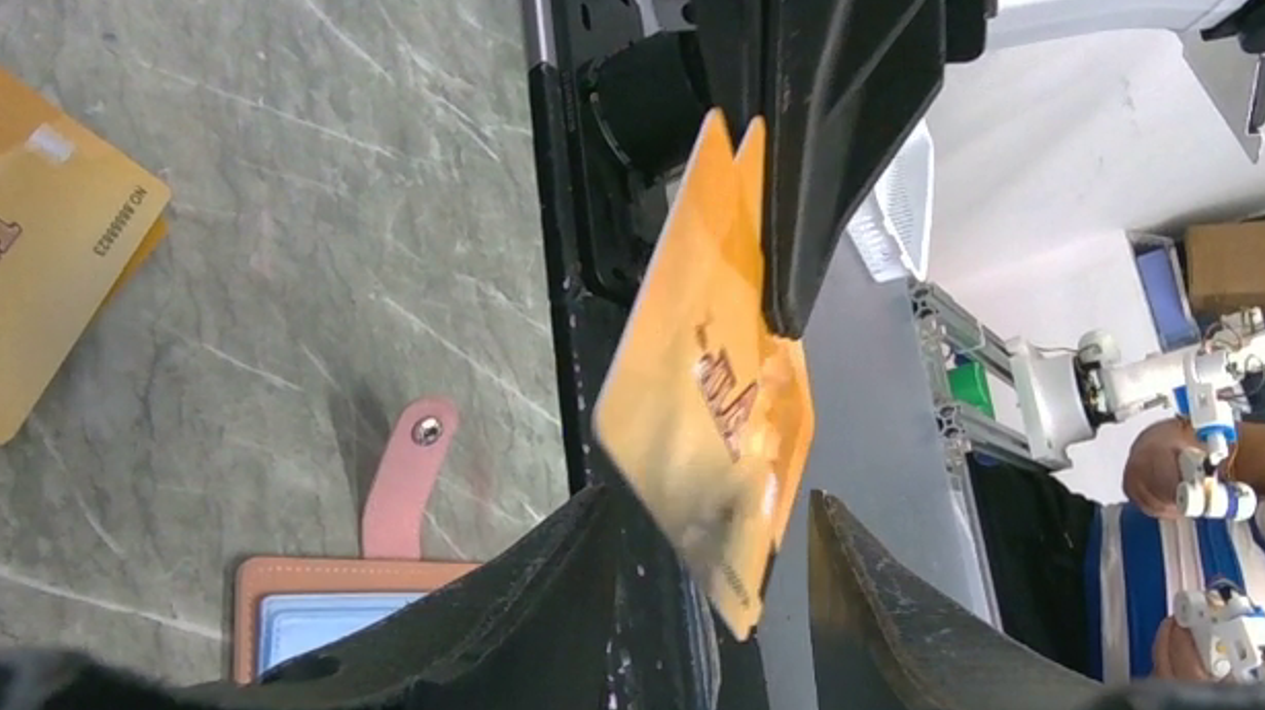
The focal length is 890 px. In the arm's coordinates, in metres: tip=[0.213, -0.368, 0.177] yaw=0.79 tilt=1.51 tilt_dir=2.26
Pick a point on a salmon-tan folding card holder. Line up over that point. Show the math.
Salmon-tan folding card holder: pixel (309, 599)
Where the gripper would land: (710, 508)
Offset right in the picture ≈ 0.020 m (measured in the arm's xy plane; from this camera angle, the point appears left of the landing spot)
Offset up in the picture ≈ 0.021 m (measured in the arm's xy plane; from this camera angle, the point appears below the landing spot)
Picture right, in the arm's axes = (cos(yaw), sin(yaw)) = (cos(0.79), sin(0.79)) = (0.704, 0.710)
Picture up, in the arm's axes = (-sin(yaw), cos(yaw)) = (-0.710, 0.704)
Move = offset right × picture right + offset up × picture up = 0.020 × (0.704, 0.710) + 0.021 × (-0.710, 0.704) = (-0.001, 0.029) m
Target = tip + move = (0.213, -0.368) + (-0.001, 0.029) = (0.212, -0.339) m
Length of the move = √((-0.001)² + 0.029²) = 0.029 m
Lined up before the move (within 0.02 m)? 0.029 ≥ 0.02, so no
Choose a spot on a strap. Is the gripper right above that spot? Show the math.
Strap: pixel (424, 429)
Where the gripper would land: (710, 508)
Offset right in the picture ≈ 0.033 m (measured in the arm's xy plane; from this camera angle, the point appears left of the landing spot)
Offset up in the picture ≈ 0.079 m
Picture right, in the arm's axes = (cos(yaw), sin(yaw)) = (cos(0.79), sin(0.79)) = (0.704, 0.710)
Picture up, in the arm's axes = (-sin(yaw), cos(yaw)) = (-0.710, 0.704)
Move = offset right × picture right + offset up × picture up = 0.033 × (0.704, 0.710) + 0.079 × (-0.710, 0.704) = (-0.033, 0.079) m
Target = tip + move = (0.213, -0.368) + (-0.033, 0.079) = (0.180, -0.289) m
Length of the move = √((-0.033)² + 0.079²) = 0.086 m
Lined up (within 0.02 m)? 0.086 ≥ 0.02, so no
